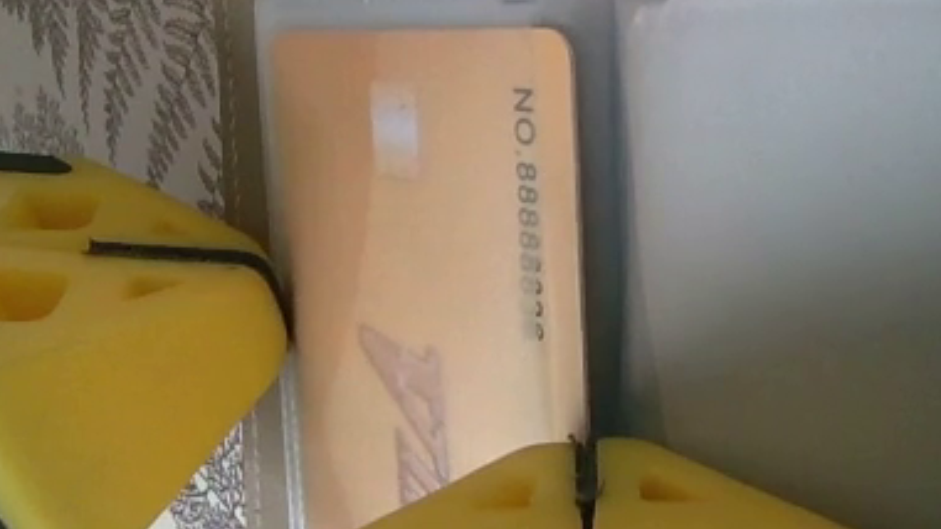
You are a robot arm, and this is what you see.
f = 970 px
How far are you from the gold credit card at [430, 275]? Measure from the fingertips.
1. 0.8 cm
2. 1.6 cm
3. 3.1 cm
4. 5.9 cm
3.
